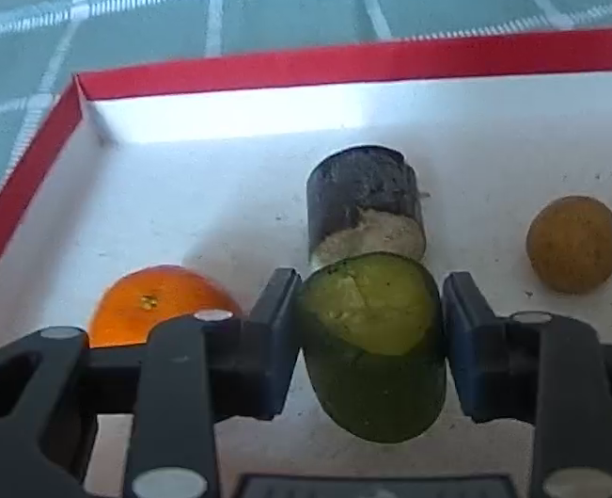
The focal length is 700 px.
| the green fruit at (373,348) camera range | 138 millimeters |
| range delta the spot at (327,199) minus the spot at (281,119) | -76 millimeters |
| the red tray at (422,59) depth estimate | 264 millimeters |
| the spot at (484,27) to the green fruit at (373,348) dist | 250 millimeters |
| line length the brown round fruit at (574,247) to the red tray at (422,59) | 109 millimeters |
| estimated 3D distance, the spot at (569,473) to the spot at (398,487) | 17 millimeters |
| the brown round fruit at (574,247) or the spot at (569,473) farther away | the brown round fruit at (574,247) |
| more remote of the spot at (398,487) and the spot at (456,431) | the spot at (456,431) |
